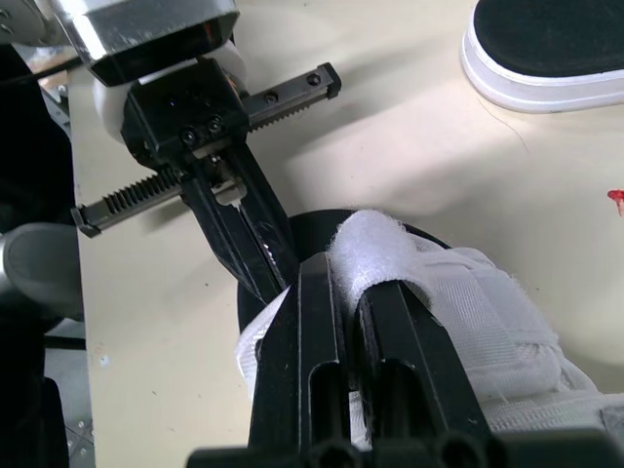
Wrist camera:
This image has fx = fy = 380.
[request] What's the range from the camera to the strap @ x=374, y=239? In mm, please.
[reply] About 88 mm from the camera.
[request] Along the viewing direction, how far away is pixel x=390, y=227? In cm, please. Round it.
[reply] I'd say 10 cm.
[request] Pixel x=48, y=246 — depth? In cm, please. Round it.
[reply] Approximately 34 cm.
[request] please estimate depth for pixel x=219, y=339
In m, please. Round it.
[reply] 0.17 m from the camera.
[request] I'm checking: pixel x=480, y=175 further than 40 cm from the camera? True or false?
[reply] false
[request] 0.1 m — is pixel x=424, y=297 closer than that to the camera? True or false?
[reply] true
